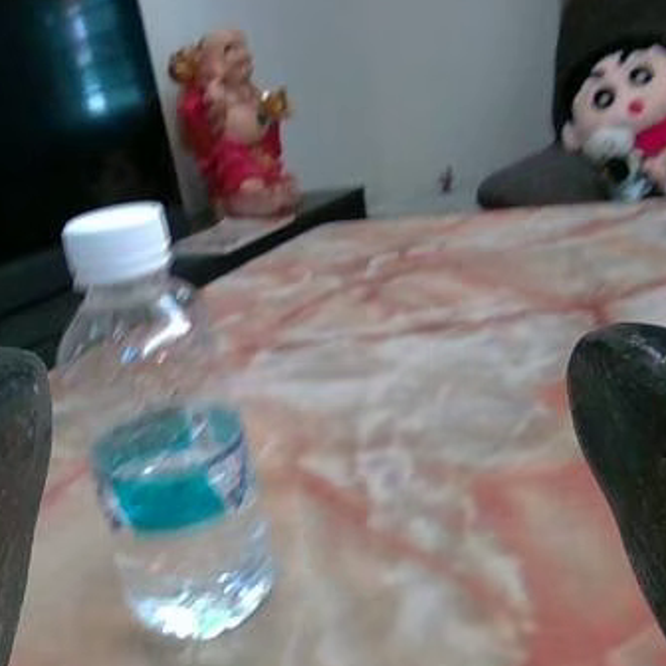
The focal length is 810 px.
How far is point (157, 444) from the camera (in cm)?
24.1
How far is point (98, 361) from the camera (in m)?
0.240
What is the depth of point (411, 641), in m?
0.251
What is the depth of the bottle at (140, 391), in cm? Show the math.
Real size ≈ 13.9 cm
Opposite edges: (78, 219), (226, 629)
Size in the image = √((226 − 78)² + (629 − 219)²) = 436 px
Distance from the camera = focal length × real size / size in the image = 810 × 13.9 / 436 = 25.8 cm
